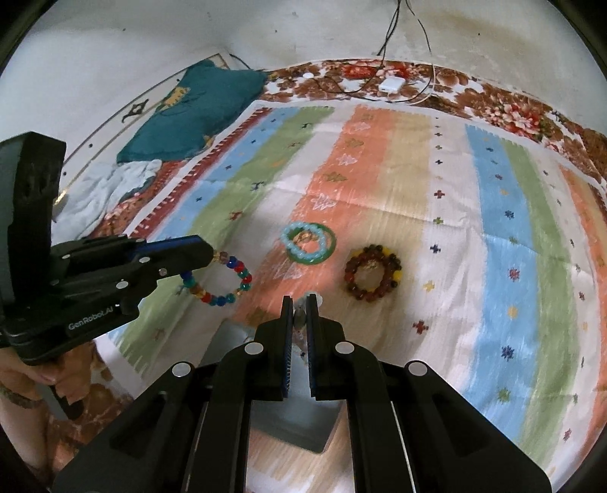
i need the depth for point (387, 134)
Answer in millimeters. It's roughly 477 mm from the lens.
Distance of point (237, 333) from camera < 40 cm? Yep.
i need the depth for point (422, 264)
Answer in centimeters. 28.4 cm.
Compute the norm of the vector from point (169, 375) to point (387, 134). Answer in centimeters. It's about 57.6 cm.
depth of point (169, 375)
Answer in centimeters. Close to 6.0 cm.
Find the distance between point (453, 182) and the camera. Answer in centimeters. 35.5 cm, roughly.
